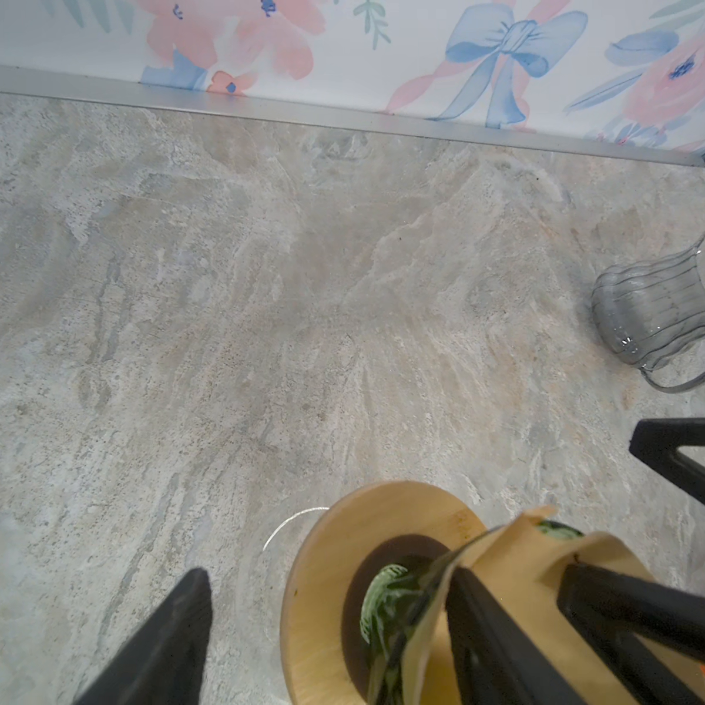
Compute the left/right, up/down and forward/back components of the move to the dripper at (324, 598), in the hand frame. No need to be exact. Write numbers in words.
Zero centimetres to the left, then five centimetres down, then three centimetres forward
